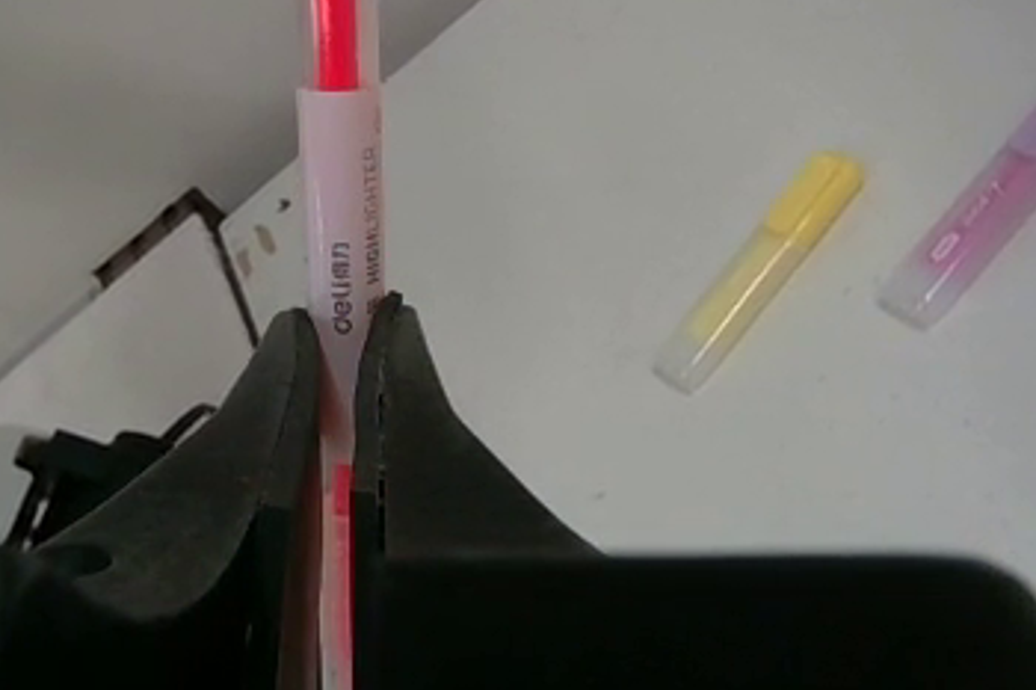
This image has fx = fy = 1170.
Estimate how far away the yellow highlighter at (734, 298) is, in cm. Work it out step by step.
Physical span ~ 11.7 cm
Edges: (669, 381), (847, 159)
Apparent span = sqrt((847 - 669)**2 + (381 - 159)**2) = 285 px
Depth = focal length * physical span / apparent span = 1170 * 11.7 / 285 = 48.0 cm
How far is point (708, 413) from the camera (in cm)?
46.4
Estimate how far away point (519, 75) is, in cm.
65.5
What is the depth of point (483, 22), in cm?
70.1
